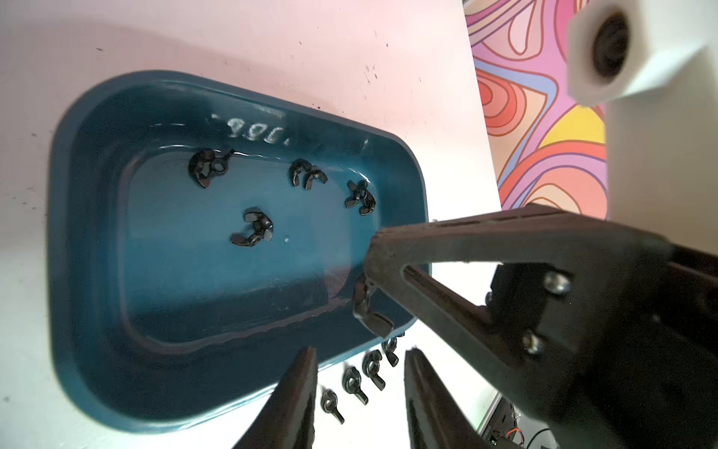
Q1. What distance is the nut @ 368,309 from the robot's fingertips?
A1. About 0.9 inches

